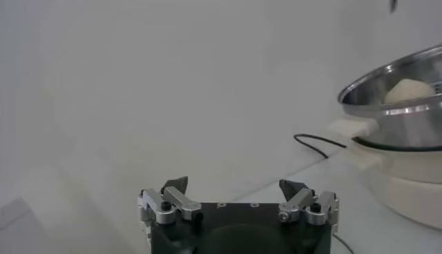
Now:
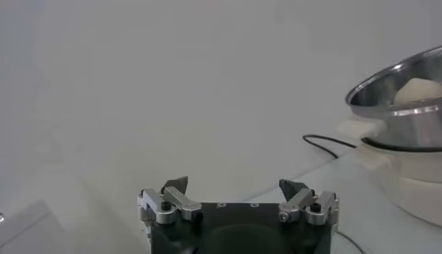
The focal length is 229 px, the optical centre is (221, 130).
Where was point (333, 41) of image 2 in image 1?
[326, 40]
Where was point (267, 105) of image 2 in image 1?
[259, 104]
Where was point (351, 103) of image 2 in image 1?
[343, 102]
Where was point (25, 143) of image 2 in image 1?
[6, 138]
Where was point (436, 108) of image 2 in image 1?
[427, 108]
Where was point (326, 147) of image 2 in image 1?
[316, 146]
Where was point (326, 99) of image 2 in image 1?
[318, 98]
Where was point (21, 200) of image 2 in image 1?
out of view
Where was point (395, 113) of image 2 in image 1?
[387, 112]
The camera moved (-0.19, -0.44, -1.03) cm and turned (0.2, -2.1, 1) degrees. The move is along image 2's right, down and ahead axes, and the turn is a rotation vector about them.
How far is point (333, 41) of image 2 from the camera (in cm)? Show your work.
In image 1: (326, 40)
Lens distortion: small
Corrected for the turn = (326, 40) rotated by (-0.2, 2.1, -1) degrees = (335, 37)
Disparity in y = 37 - 41 = -4 px, too small to triangulate
Estimated depth ≈ 61.6 cm
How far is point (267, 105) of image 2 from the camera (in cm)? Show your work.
In image 1: (259, 104)
Lens distortion: small
Corrected for the turn = (259, 104) rotated by (-0.2, 2.1, -1) degrees = (267, 104)
Disparity in y = 104 - 105 = -1 px, too small to triangulate
Estimated depth ≈ 63.7 cm
